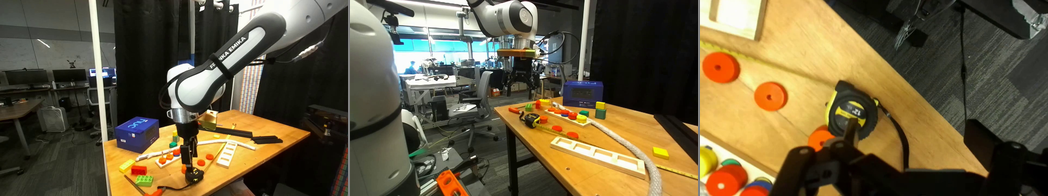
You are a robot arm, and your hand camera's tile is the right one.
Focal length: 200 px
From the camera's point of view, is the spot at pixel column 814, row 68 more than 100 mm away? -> yes
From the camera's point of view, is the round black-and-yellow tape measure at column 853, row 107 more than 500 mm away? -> no
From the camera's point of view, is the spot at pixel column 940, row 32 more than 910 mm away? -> yes
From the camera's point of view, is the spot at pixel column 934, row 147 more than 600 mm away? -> no
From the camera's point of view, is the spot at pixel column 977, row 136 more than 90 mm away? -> yes
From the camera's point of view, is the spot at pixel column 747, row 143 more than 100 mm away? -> yes
